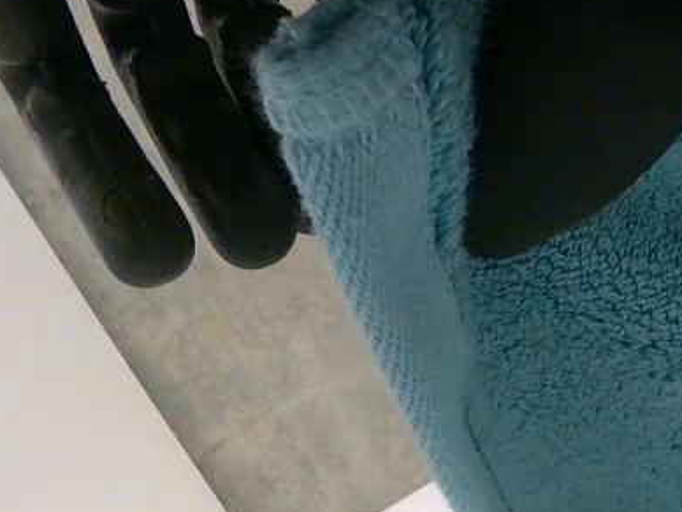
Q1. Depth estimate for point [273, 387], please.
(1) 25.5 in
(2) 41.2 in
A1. 1

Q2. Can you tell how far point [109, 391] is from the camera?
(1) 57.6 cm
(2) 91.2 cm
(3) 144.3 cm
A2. 1

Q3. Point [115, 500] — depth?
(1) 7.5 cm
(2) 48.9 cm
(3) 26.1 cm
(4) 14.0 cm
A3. 2

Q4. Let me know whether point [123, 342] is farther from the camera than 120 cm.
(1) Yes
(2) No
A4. 2

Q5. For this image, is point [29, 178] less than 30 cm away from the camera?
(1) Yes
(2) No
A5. 2

